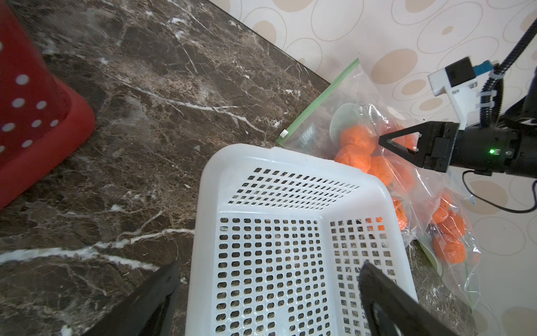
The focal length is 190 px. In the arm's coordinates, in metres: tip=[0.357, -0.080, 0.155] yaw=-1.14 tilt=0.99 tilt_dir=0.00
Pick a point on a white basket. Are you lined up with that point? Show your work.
White basket: at (295, 218)
Where the gripper would land if it went straight down: (196, 262)
Offset right in the image ~ 0.140 m
Offset up in the image ~ 0.053 m
Image right, in the arm's axes = (cos(yaw), sin(yaw)) = (cos(-1.14), sin(-1.14)) = (0.418, -0.909)
Image up, in the arm's axes = (-sin(yaw), cos(yaw)) = (0.909, 0.418)
Move = offset right * image right + offset up * image up = 0.140 * (0.418, -0.909) + 0.053 * (0.909, 0.418) = (0.107, -0.105) m
Goal = tip + move = (0.357, -0.080) + (0.107, -0.105) = (0.464, -0.185) m
Length of the move = sqrt(0.107**2 + (-0.105)**2) = 0.150 m
Lined up (within 0.02 m)? 0.150 >= 0.02, so no
